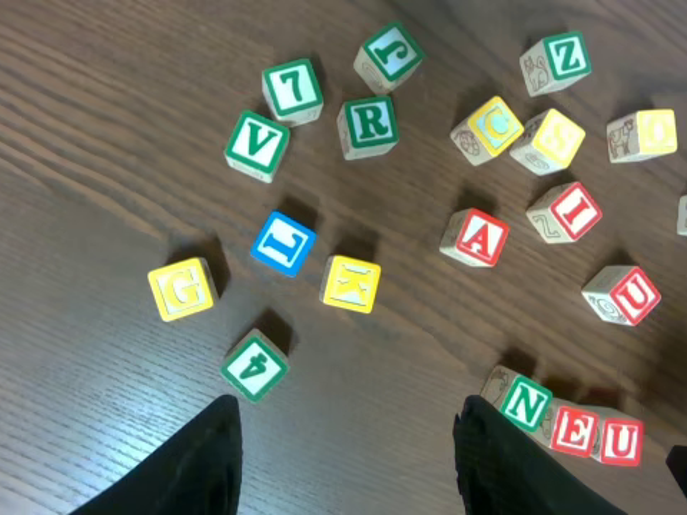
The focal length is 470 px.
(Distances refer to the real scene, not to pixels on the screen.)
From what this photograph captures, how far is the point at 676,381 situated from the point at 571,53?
25.4 cm

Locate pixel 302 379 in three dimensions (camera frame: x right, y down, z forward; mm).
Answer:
(-27, 80, 304)

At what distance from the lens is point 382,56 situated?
0.285m

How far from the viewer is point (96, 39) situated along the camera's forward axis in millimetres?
287

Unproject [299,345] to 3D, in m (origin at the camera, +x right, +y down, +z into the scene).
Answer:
(-0.029, 0.058, 0.304)

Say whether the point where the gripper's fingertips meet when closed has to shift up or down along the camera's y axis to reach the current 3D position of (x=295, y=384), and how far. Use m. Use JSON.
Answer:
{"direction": "down", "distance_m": 0.049}

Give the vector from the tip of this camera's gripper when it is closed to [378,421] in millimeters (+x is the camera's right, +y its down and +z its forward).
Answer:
(24, 76, 217)

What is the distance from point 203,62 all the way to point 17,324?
19.8 cm

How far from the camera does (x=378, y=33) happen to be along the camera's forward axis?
28.5 centimetres

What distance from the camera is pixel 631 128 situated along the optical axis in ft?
1.040

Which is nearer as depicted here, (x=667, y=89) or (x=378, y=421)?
(x=378, y=421)

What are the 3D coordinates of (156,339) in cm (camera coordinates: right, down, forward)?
(-11.7, 5.2, 29.1)

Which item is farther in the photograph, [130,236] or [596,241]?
[596,241]

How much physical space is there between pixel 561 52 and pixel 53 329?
1.209ft

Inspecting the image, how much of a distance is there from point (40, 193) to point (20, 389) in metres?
0.119

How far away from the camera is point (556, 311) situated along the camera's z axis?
33.3 centimetres

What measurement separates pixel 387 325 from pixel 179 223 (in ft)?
0.493

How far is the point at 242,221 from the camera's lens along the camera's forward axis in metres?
0.300

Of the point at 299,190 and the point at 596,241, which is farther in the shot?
the point at 596,241

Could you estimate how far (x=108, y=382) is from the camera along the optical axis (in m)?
0.286

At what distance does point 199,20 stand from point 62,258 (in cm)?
17.3

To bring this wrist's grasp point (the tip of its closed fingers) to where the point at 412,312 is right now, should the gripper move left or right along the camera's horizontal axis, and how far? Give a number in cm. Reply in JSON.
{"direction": "right", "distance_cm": 4.8}

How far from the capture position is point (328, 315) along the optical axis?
1.009ft

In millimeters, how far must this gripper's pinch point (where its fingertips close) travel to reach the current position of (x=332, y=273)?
184

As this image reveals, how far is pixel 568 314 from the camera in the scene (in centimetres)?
33.5
